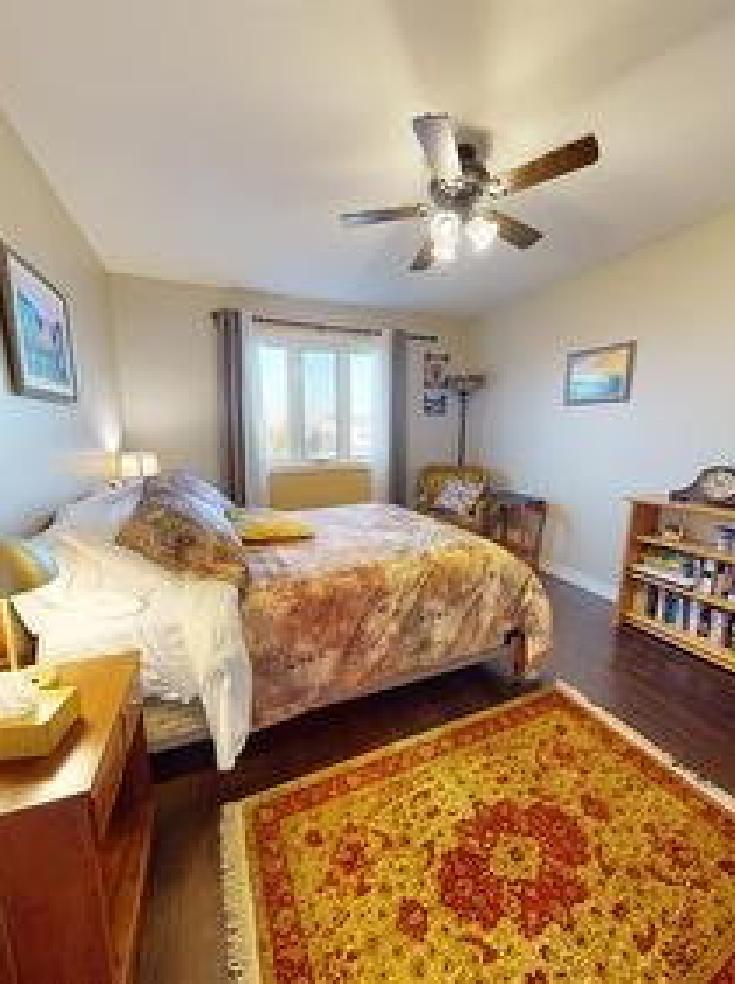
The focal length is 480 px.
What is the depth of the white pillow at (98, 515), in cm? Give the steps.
Endpoints: (44, 535), (141, 481)
Real size ≈ 43.8 cm
Size in pixels = √((141 - 44)² + (535 - 481)²) = 111 px
Distance = focal length · real size / size in pixels = 480 · 43.8 / 111 = 189.4 cm
